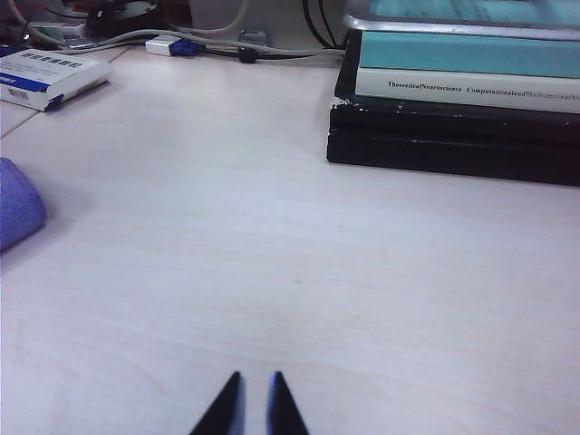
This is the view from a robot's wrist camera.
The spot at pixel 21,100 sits 45 cm from the camera.
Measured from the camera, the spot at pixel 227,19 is 57 cm away.
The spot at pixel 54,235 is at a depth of 29 cm.
